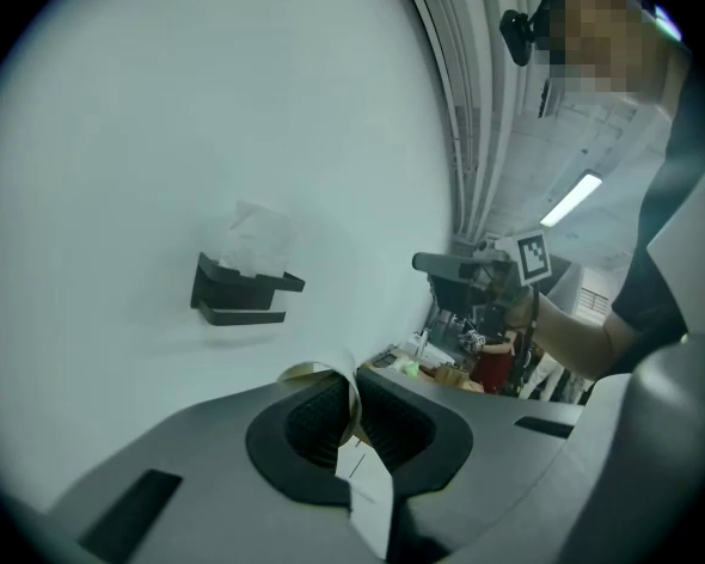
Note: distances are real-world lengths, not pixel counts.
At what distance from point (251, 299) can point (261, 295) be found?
0.024m

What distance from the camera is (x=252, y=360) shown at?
39.7cm

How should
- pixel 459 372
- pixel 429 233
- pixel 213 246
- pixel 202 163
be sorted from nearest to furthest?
pixel 202 163, pixel 213 246, pixel 459 372, pixel 429 233

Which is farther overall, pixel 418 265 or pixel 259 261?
pixel 259 261

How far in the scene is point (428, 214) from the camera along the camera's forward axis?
4.522 feet

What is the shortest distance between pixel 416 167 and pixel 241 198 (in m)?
0.978

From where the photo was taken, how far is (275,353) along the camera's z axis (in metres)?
0.458

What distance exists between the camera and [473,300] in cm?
22.4

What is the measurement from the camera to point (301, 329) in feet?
1.715

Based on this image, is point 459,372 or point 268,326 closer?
point 268,326

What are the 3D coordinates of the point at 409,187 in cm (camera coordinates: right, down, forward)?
(30.7, -51.4, 89.2)

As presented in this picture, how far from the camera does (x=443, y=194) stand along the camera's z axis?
1721 millimetres

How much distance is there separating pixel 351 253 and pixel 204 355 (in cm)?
51.5

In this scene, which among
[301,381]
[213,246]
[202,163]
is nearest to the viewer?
[301,381]

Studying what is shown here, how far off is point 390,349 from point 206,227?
147.4 cm

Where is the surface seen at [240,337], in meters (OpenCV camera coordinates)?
(-0.250, 0.125, 0.357)

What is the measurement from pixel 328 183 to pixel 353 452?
958mm

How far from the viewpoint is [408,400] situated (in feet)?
0.227

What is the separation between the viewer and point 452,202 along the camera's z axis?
238.0 centimetres

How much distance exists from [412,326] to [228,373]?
227.6 cm

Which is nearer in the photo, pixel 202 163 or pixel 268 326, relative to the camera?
pixel 202 163

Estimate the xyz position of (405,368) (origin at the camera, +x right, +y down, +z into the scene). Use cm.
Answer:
(34.2, 55.4, 106.7)

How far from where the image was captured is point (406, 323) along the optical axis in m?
1.858
